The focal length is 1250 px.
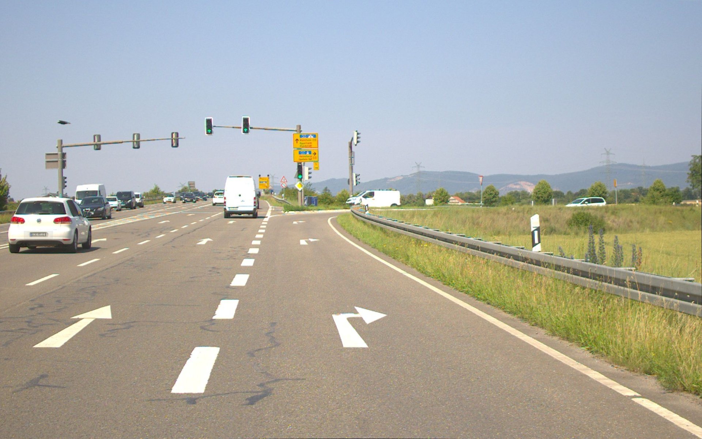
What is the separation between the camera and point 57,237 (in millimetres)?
31892

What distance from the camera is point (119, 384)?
10294 mm

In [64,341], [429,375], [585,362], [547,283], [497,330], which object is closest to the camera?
[429,375]

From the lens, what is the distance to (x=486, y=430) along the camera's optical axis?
27.5 feet

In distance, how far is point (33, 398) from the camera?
9617mm

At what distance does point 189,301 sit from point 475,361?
24.3 feet

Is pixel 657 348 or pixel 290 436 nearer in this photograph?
pixel 290 436

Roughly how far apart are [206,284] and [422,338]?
28.4 ft

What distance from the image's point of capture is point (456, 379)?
10711mm

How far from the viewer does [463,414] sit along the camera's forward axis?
29.1 ft

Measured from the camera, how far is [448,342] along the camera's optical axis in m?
13.4

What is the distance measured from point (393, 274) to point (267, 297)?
20.1 feet

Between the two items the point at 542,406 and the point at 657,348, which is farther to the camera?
the point at 657,348

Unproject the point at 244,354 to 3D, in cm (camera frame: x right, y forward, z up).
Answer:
(-101, 1212, -134)

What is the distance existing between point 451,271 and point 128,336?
10.0 m

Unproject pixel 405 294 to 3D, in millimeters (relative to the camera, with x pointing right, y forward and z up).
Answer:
(904, 19972, -1258)

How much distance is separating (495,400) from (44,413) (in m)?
3.41

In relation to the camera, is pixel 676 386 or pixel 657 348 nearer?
pixel 676 386

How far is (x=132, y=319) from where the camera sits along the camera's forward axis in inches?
615

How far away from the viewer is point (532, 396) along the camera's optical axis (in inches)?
384

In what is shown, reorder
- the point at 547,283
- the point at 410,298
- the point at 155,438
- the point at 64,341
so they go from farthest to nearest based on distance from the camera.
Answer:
the point at 410,298 > the point at 547,283 > the point at 64,341 > the point at 155,438

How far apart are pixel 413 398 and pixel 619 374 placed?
229 cm

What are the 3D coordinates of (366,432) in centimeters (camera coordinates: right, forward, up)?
(12, 834, -144)
